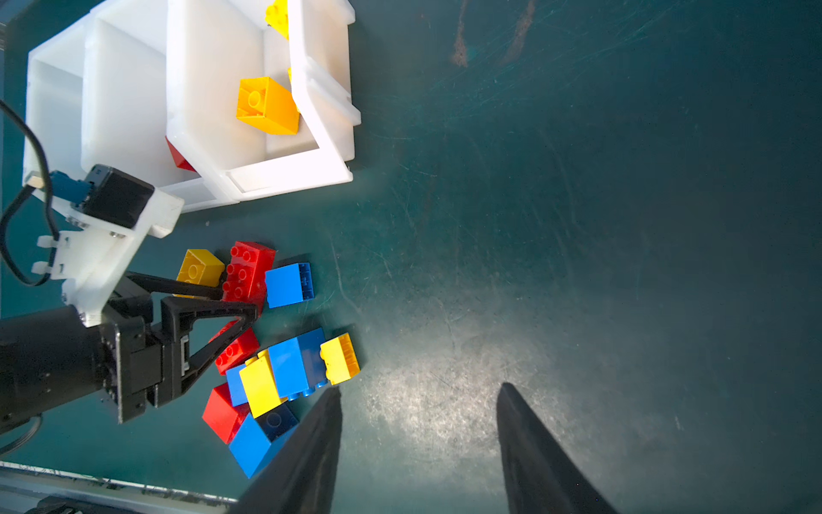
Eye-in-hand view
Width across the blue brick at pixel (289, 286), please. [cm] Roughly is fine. My estimate is 4 cm.
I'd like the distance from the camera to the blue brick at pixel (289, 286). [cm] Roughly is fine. About 26 cm.
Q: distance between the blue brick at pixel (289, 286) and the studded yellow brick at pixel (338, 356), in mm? It comes to 73 mm.
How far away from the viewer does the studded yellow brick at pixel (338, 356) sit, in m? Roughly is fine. I'd estimate 0.23 m.
